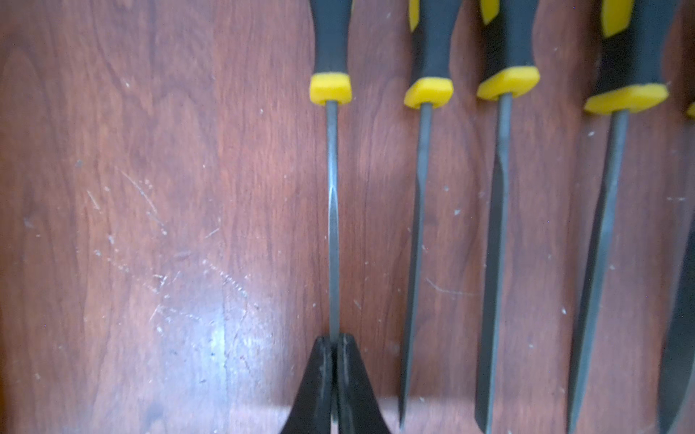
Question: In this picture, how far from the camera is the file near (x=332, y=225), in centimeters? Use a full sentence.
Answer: The camera is separated from the file near (x=332, y=225) by 8.4 cm.

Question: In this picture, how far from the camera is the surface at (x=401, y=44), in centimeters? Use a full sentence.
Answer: The camera is separated from the surface at (x=401, y=44) by 8.9 cm.

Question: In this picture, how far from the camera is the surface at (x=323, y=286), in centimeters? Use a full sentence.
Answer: The camera is separated from the surface at (x=323, y=286) by 9.5 cm.

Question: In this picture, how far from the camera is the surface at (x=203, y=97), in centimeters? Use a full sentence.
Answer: The camera is separated from the surface at (x=203, y=97) by 9.1 cm.

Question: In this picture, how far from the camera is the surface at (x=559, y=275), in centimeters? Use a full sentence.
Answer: The camera is separated from the surface at (x=559, y=275) by 9.4 cm.

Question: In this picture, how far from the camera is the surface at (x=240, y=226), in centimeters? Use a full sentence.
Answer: The camera is separated from the surface at (x=240, y=226) by 9.4 cm.

